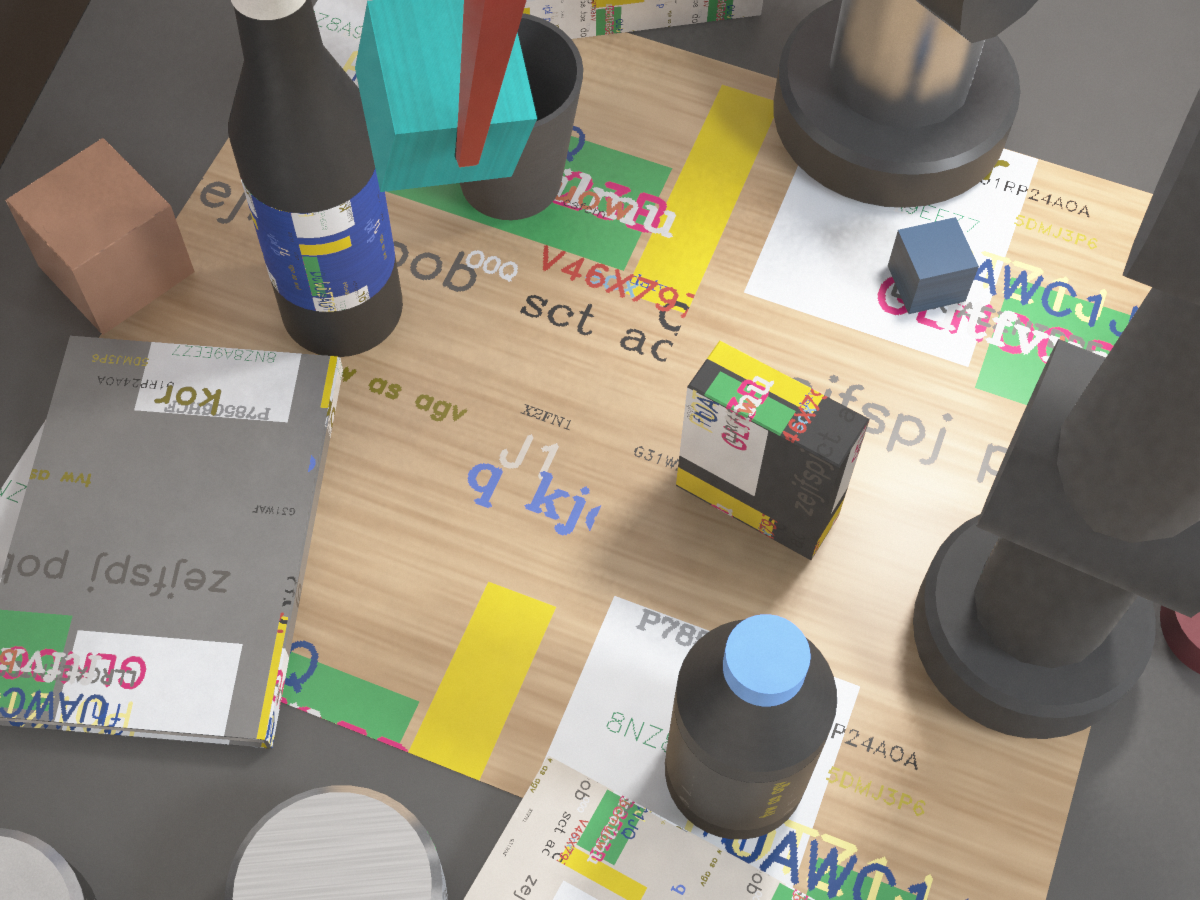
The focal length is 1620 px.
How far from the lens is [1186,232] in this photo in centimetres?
30.0

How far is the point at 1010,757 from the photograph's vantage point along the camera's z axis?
0.693 meters

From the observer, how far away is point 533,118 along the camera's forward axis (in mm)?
539

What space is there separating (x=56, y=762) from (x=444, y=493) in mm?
205

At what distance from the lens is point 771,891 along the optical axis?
2.141 ft

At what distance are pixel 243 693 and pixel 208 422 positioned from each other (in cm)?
13.6

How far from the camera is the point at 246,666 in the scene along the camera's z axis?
27.40 inches

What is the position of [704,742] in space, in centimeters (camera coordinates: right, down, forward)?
(3.8, 10.8, 59.5)

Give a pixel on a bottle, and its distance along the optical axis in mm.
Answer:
(748,726), 584 mm

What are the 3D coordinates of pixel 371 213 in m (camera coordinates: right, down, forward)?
(-0.100, -0.104, 0.709)

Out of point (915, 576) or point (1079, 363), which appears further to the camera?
point (915, 576)

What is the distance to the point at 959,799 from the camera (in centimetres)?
68.4

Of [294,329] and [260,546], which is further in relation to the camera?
[294,329]

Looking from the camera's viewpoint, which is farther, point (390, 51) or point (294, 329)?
point (294, 329)

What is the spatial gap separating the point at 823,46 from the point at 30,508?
1.489ft

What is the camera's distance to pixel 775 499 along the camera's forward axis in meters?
0.708

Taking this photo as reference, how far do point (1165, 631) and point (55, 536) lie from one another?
1.630 feet

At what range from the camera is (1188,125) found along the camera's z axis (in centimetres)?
33.3
